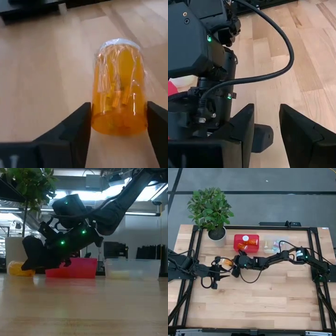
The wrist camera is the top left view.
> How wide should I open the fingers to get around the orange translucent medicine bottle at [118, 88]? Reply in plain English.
Around 0.035 m, I'd say.
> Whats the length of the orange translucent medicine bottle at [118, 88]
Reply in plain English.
It comes to about 0.074 m.
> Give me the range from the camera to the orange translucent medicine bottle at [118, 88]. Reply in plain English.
It's 0.096 m away.
